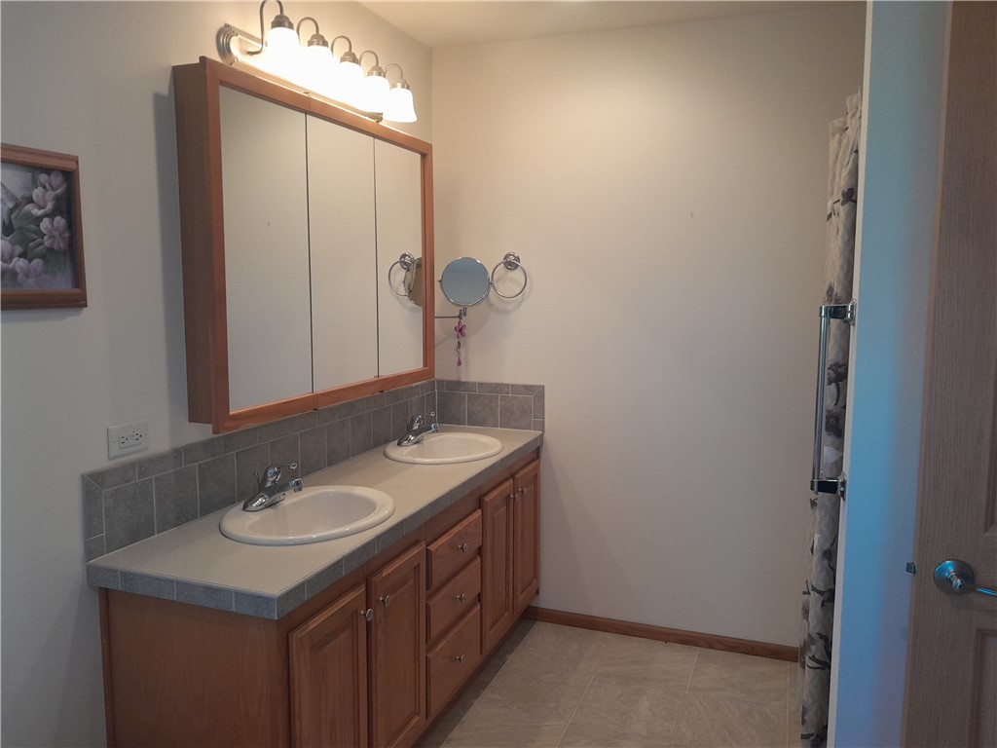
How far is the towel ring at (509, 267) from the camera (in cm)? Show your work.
Edge pixels: (509, 252), (509, 301)
True size ≈ 20.1 cm
Size in pixels = 301 − 252 = 49 px
Focal length ≈ 780 px
Depth = focal length × true size ÷ size in pixels = 780 × 20.1 ÷ 49 = 320.0 cm
